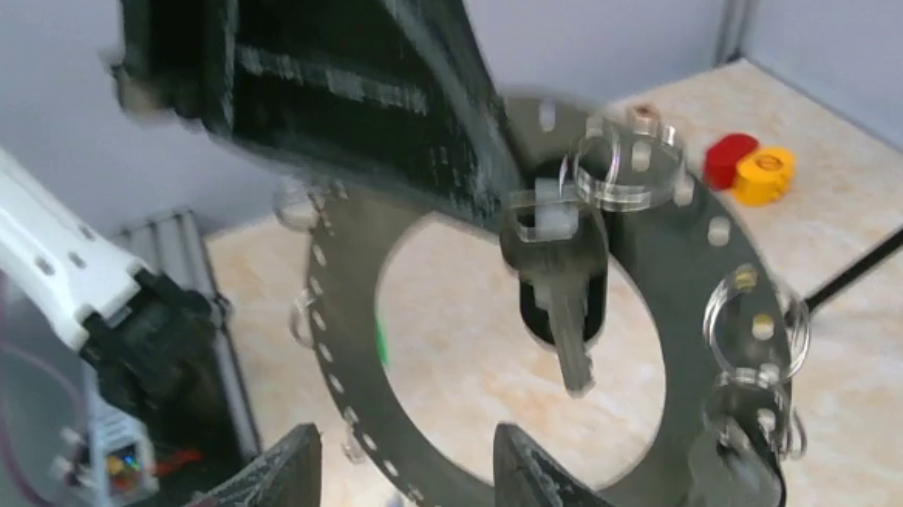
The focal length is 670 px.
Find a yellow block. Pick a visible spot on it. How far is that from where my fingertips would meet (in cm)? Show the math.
Where the fingertips would meet: pixel (407, 441), depth ~ 14.9 cm
Yellow block: pixel (764, 170), depth ~ 64.8 cm
Forward = object depth - fingertip depth = 64.8 - 14.9 = 49.9 cm
Right of the fingertips ~ 33.5 cm
Down from the fingertips ~ -19.5 cm
Straight-line distance = sqrt(forward**2 + right**2 + down**2) = sqrt(49.9**2 + 33.5**2 + (-19.5)**2) = 63.2 cm
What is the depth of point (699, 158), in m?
0.718
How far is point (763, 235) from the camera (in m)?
0.634
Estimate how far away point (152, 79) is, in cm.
15.8
